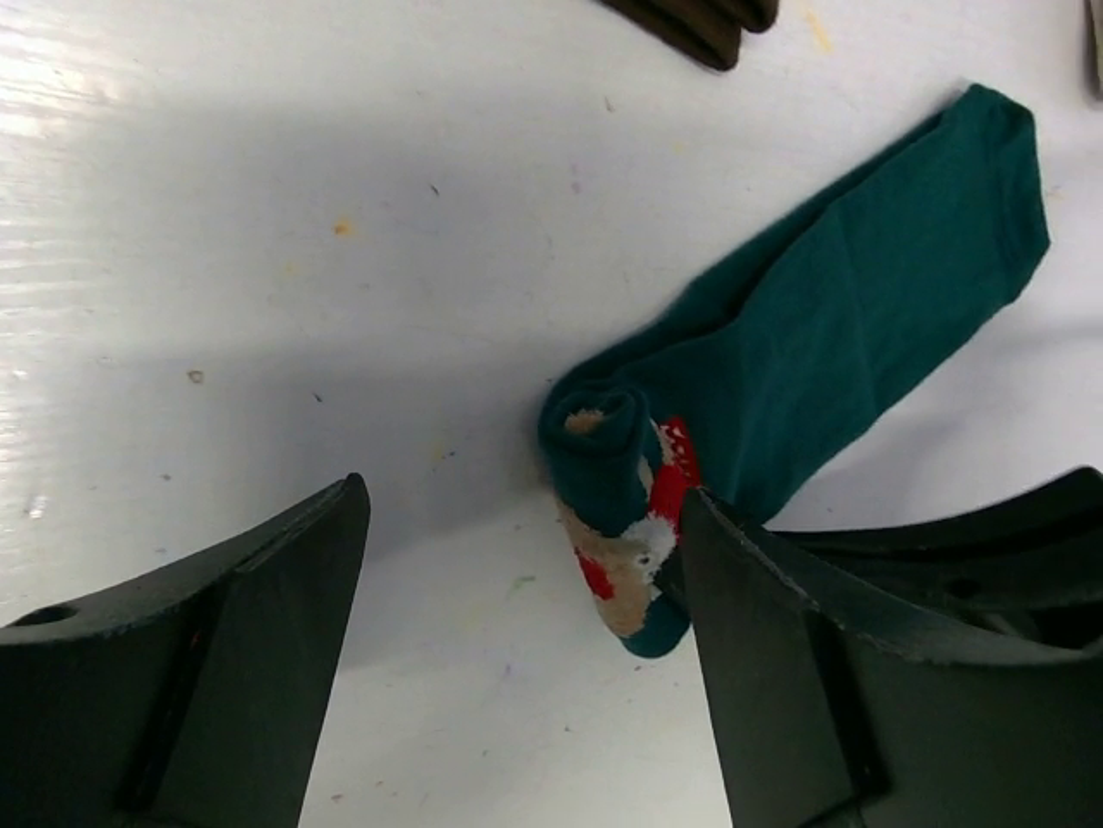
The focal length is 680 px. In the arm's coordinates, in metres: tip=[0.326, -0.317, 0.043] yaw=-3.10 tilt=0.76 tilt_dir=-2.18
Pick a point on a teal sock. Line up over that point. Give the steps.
Teal sock: pixel (790, 344)
Spot straight below the gripper: (466, 455)
Offset right in the image ≈ 0.105 m
Offset up in the image ≈ 0.022 m
Image right, in the arm's axes = (cos(yaw), sin(yaw)) = (cos(-3.10), sin(-3.10)) = (-0.999, -0.042)
Image up, in the arm's axes = (-sin(yaw), cos(yaw)) = (0.042, -0.999)
Move = offset right * image right + offset up * image up = 0.105 * (-0.999, -0.042) + 0.022 * (0.042, -0.999) = (-0.104, -0.026) m
New position = tip + move = (0.326, -0.317) + (-0.104, -0.026) = (0.222, -0.343) m
Distance to move = sqrt((-0.104)^2 + (-0.026)^2) = 0.107 m
Lined up before the move (within 0.02 m)? 0.107 >= 0.02, so no
